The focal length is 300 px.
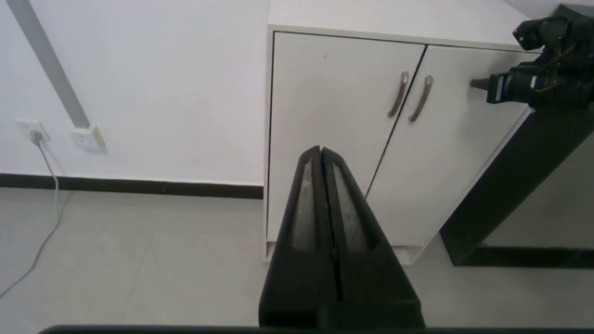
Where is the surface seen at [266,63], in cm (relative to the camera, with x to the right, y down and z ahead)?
(-4.8, -18.4, 52.2)

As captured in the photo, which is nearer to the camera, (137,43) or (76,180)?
(137,43)

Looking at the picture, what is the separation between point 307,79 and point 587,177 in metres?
0.87

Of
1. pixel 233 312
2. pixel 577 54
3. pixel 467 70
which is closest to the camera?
pixel 577 54

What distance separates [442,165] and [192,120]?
0.77 meters

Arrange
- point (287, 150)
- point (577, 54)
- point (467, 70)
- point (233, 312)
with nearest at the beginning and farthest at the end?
point (577, 54)
point (467, 70)
point (287, 150)
point (233, 312)

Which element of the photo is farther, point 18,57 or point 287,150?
point 18,57

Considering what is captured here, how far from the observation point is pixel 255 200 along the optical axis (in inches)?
50.74

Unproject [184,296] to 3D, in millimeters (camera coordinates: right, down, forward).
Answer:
(-367, 418, 1005)

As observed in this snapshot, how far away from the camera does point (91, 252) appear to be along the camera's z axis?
107.5 cm

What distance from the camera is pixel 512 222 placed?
1.00 m

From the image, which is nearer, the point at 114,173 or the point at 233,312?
the point at 233,312

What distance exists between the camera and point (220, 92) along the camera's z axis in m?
0.94

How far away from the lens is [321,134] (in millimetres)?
669

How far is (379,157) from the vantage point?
735 mm

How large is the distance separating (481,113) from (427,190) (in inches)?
10.27

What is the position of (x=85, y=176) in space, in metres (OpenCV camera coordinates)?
(-0.823, 0.024, 1.191)

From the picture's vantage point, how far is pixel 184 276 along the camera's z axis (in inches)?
41.35

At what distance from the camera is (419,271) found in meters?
1.16

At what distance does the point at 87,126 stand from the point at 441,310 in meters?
1.37

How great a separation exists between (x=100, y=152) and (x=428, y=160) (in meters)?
1.10

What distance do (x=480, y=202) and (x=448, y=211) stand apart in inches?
8.89

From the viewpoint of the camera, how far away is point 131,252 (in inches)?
42.79
